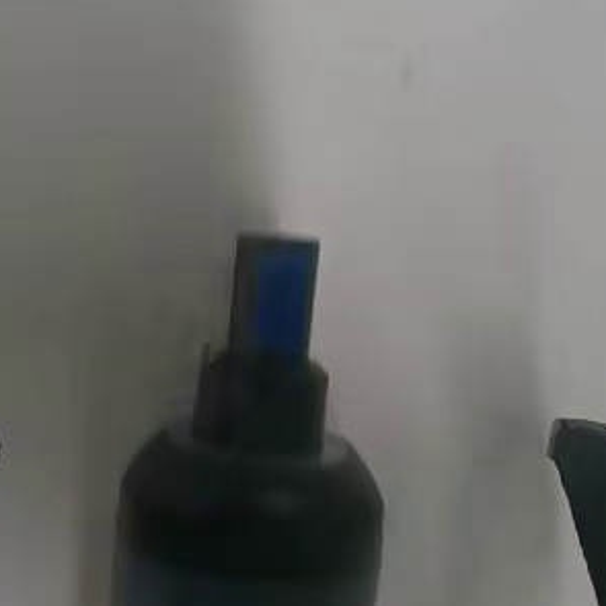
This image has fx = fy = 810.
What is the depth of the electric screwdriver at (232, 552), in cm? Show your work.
Physical size ≈ 3.1 cm
Opposite edges: (113, 544), (380, 562)
Size in pixels = √((380 − 113)² + (562 − 544)²) = 268 px
Distance from the camera = focal length × physical size ÷ size in pixels = 810 × 3.1 ÷ 268 = 9.4 cm
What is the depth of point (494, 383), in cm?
10.8
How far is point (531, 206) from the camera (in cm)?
10.3
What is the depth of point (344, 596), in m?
0.090
